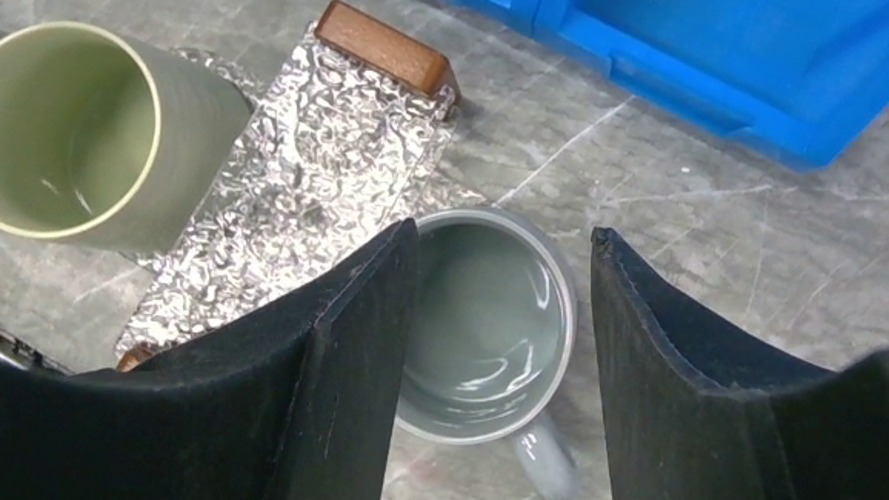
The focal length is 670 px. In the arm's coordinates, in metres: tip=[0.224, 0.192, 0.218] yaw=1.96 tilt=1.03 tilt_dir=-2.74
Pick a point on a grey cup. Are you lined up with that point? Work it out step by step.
Grey cup: pixel (492, 330)
Spot straight below the gripper: (520, 248)
Offset right in the image ≈ -0.018 m
Offset up in the image ≈ -0.040 m
Image right, in the arm's axes = (cos(yaw), sin(yaw)) = (cos(1.96), sin(1.96)) = (-0.379, 0.925)
Image up, in the arm's axes = (-sin(yaw), cos(yaw)) = (-0.925, -0.379)
Move = offset right × image right + offset up × image up = -0.018 × (-0.379, 0.925) + (-0.040) × (-0.925, -0.379) = (0.044, -0.001) m
Target = tip + move = (0.224, 0.192) + (0.044, -0.001) = (0.268, 0.191) m
Distance to move = √(0.044² + (-0.001)²) = 0.044 m
Lined up (within 0.02 m)? 0.044 ≥ 0.02, so no
